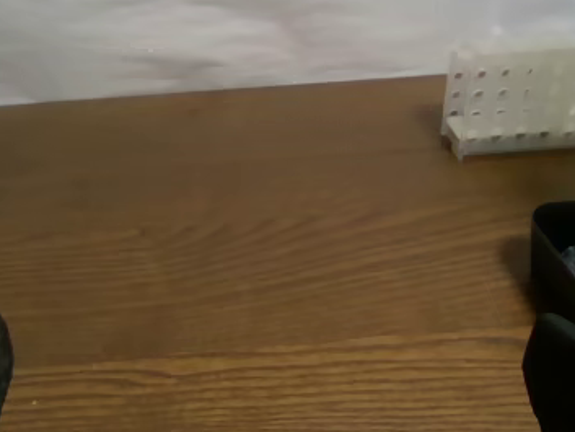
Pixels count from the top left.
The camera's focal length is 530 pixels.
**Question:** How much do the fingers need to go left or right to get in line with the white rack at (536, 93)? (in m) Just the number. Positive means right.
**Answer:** 0.210

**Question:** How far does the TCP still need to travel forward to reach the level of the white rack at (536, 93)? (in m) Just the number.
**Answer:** 0.367

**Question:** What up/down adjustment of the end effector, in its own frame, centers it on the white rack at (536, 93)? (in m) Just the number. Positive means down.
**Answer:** 0.083

